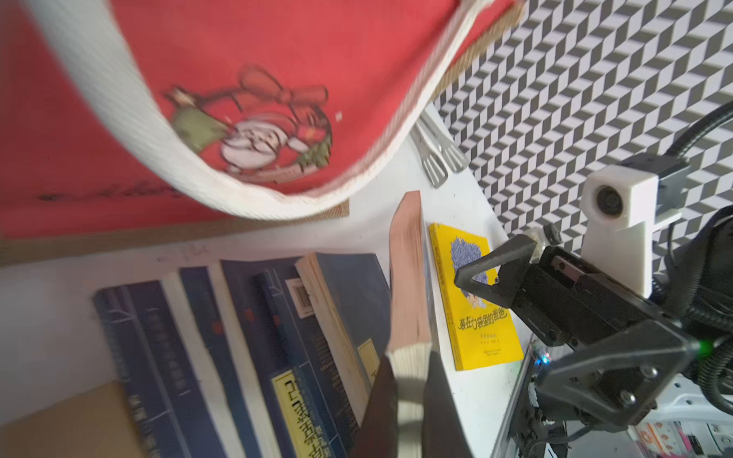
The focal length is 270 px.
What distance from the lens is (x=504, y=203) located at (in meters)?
0.657

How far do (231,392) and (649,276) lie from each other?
280 mm

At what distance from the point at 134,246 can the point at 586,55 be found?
2.355ft

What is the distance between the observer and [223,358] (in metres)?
0.175

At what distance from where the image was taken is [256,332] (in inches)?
7.61

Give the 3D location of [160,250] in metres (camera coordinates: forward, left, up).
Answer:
(0.220, 0.161, -0.016)

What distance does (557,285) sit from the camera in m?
0.212

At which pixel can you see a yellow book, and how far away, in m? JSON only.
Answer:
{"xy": [475, 309], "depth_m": 0.417}

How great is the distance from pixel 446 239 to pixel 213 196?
38.5 centimetres

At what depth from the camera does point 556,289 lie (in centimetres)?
21.2

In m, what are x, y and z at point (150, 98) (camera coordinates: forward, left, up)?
(0.091, 0.071, 0.040)

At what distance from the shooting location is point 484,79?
597mm

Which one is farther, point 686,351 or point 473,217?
point 473,217

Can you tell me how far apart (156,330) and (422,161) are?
450 millimetres

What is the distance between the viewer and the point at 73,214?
17.1 centimetres

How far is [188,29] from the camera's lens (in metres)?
0.099

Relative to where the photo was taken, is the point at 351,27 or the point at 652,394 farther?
the point at 652,394

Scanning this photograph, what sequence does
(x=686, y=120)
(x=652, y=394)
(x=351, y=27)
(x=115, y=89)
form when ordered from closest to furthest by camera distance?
(x=115, y=89) < (x=351, y=27) < (x=652, y=394) < (x=686, y=120)
